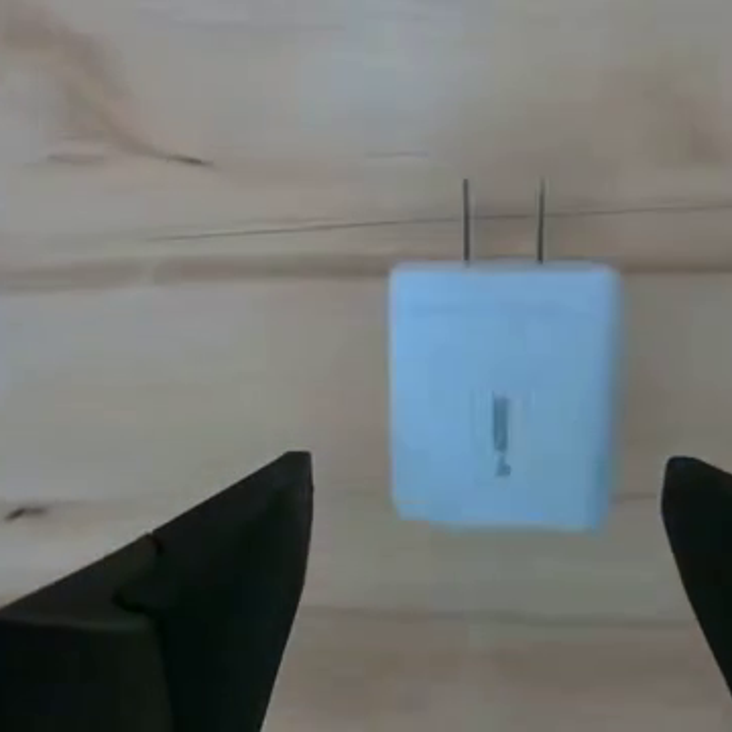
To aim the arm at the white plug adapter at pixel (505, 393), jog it 0.2 centimeters right and 1.2 centimeters up.
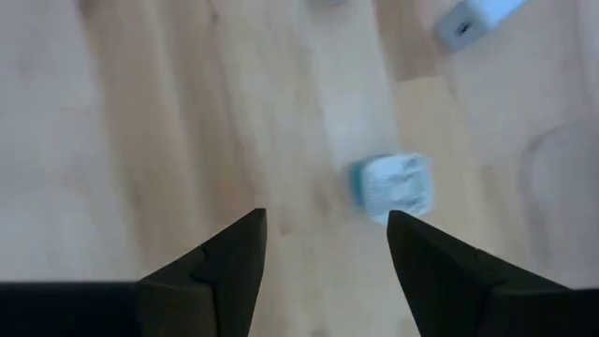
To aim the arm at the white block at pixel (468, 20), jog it 8.3 centimeters right and 7.4 centimeters up.
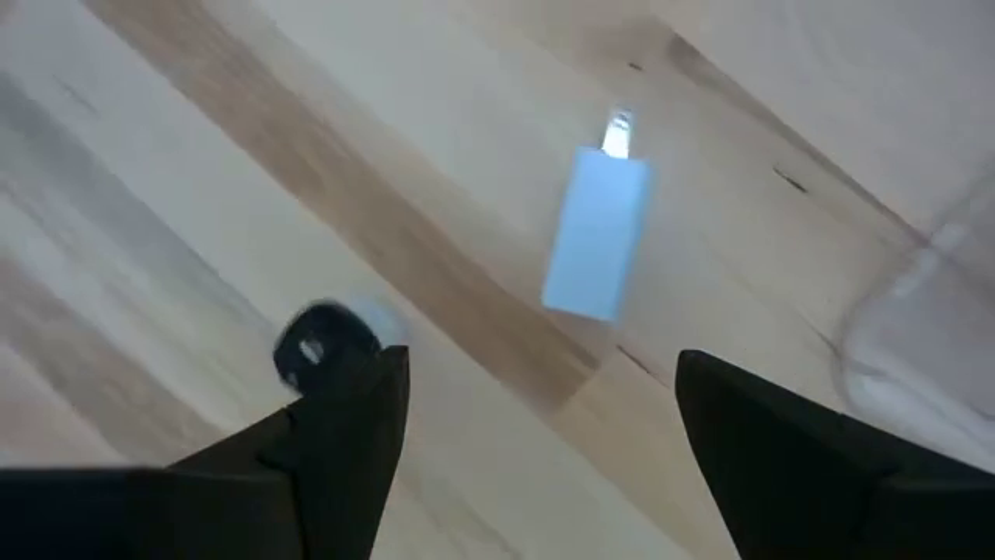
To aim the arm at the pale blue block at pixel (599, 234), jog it 1.9 centimeters right and 1.7 centimeters up.
